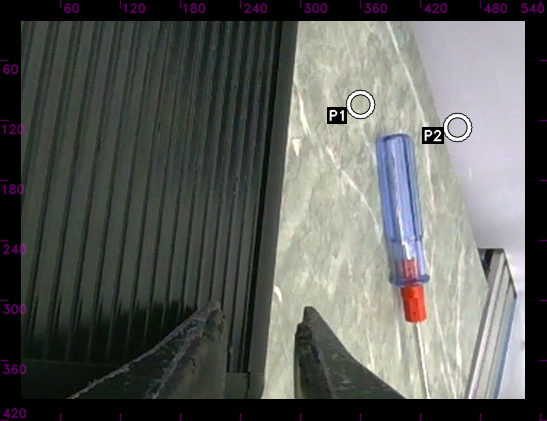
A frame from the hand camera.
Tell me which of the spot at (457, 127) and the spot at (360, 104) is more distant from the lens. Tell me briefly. The spot at (457, 127).
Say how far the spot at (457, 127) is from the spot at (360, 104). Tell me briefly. About 8.6 inches.
